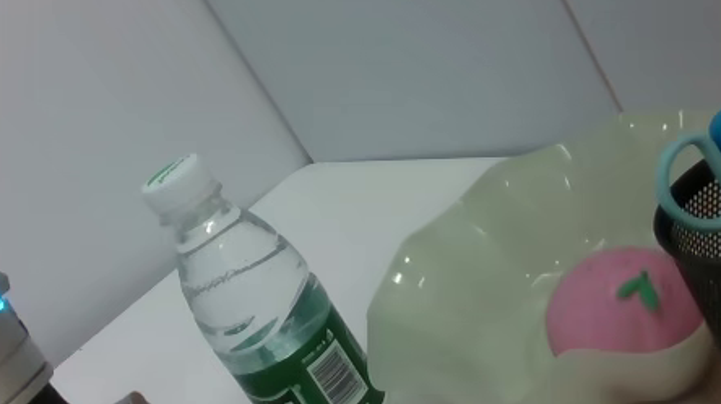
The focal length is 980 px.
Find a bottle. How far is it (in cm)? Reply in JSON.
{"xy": [271, 330], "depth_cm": 44.4}
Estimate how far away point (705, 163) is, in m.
0.342
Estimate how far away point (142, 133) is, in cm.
91.6
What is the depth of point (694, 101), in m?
0.569
